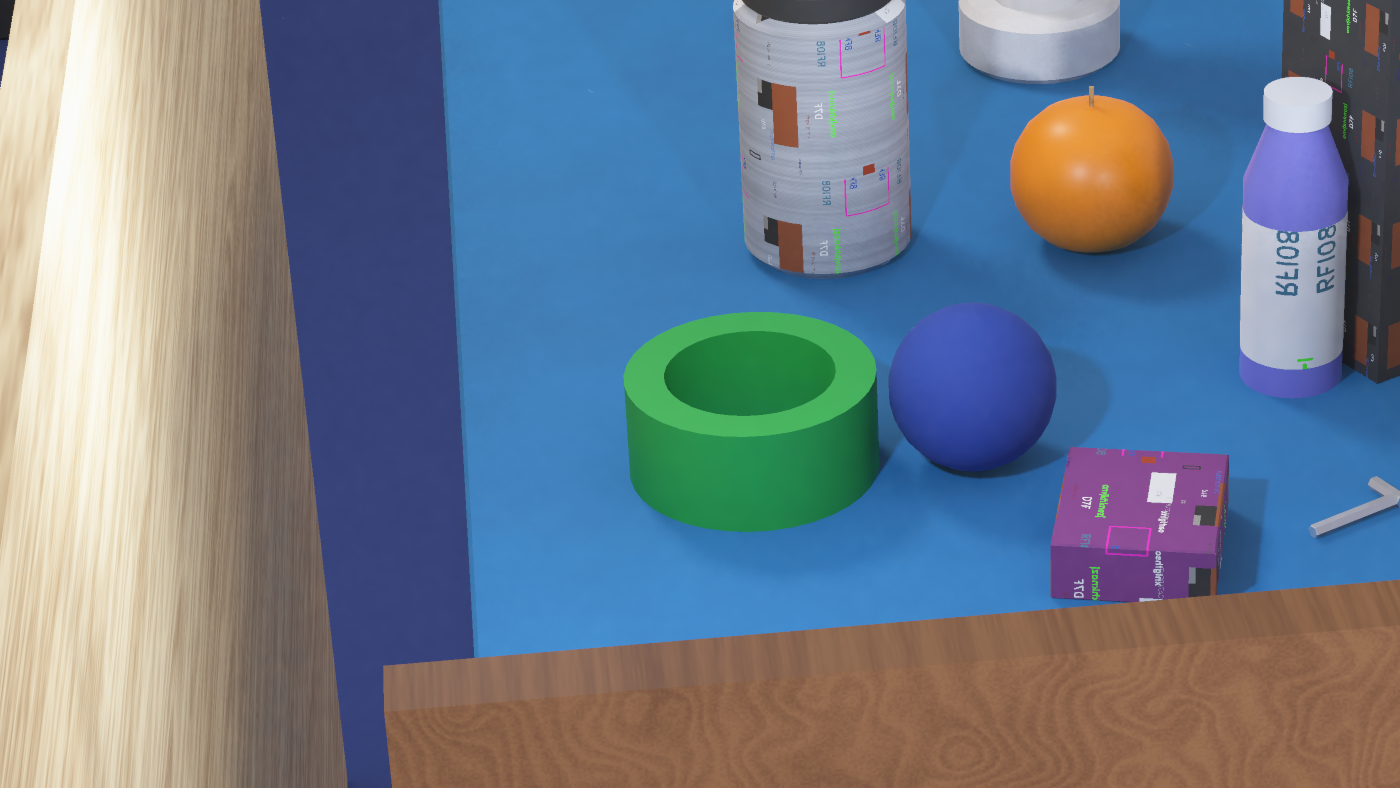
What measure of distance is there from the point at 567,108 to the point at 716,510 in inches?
17.22

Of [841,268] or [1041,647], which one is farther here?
[841,268]

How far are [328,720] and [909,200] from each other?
0.695 m

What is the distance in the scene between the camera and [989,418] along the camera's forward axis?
1.745 metres

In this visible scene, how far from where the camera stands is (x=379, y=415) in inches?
121.44

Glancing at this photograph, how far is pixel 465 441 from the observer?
1835 mm

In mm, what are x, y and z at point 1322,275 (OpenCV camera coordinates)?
(278, -53, 1801)

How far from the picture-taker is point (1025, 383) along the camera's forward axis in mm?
1748

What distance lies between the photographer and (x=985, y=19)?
2.123 m

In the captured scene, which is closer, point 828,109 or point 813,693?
point 813,693

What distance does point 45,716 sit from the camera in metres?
1.095

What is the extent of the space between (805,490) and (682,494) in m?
0.054

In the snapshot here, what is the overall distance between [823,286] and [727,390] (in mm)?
139

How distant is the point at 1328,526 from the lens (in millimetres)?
1726

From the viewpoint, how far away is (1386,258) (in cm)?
180.6

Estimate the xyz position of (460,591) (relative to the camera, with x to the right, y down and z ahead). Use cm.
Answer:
(-17.0, 14.0, 286.1)

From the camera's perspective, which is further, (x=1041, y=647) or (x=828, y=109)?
(x=828, y=109)
